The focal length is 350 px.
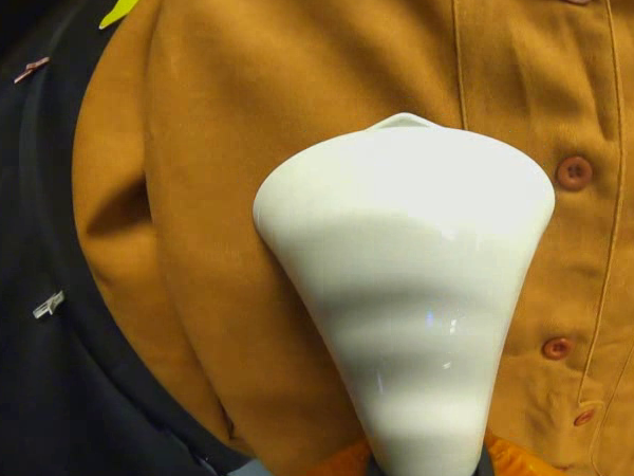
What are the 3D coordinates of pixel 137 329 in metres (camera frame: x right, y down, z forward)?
(-0.101, 0.048, 0.164)

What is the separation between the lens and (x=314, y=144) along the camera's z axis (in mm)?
117

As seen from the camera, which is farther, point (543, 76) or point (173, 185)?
point (173, 185)

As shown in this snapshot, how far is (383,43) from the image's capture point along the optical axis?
10.2 centimetres

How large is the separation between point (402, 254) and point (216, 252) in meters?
0.076

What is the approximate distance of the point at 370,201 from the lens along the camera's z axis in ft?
0.332

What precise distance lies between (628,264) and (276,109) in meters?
0.163

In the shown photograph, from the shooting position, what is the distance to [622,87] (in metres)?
0.084

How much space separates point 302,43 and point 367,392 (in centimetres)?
13.7

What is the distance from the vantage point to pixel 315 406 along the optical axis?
15.3 cm

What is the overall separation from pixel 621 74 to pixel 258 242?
16.3cm

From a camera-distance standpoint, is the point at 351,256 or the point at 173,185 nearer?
the point at 351,256

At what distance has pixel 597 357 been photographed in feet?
0.403

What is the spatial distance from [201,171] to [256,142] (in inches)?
0.96

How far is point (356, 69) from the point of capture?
0.107 m

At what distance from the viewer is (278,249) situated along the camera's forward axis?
0.398 feet

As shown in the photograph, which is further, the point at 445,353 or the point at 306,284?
the point at 306,284

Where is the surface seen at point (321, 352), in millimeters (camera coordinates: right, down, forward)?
(0, 56, 143)

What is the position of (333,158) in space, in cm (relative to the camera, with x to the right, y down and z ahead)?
(0.4, -3.0, 11.0)

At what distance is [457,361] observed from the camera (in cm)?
9.1
